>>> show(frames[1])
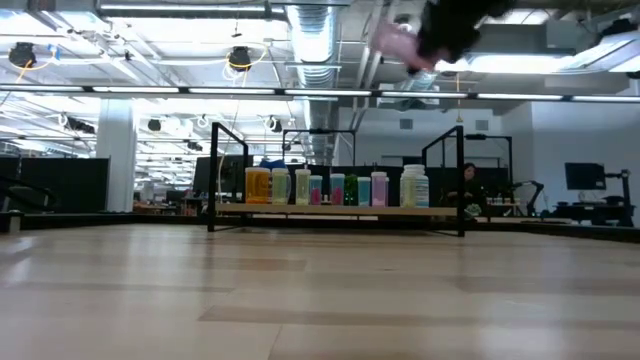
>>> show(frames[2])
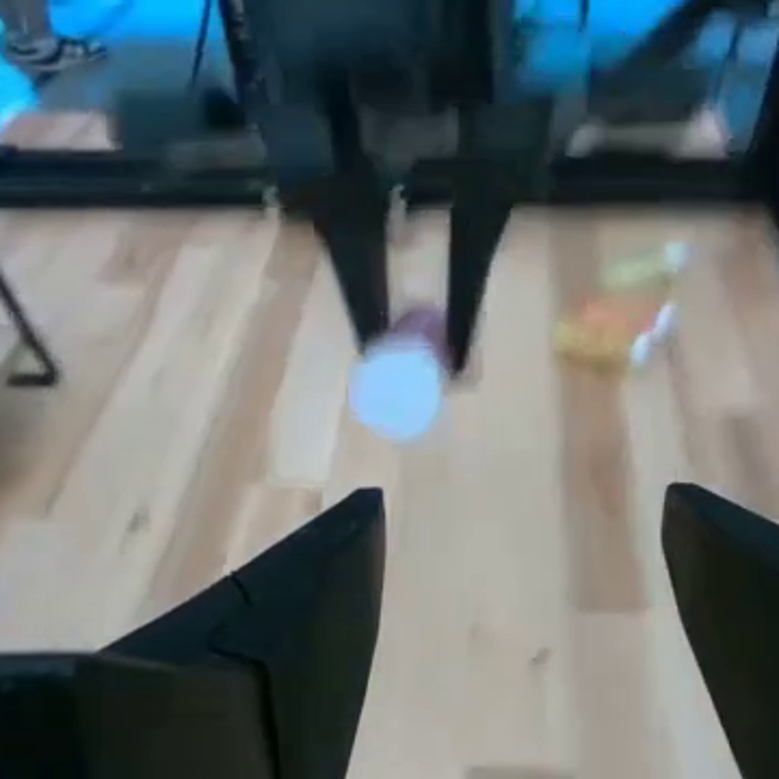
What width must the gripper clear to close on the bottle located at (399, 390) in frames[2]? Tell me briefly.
That'd be about 0.027 metres.
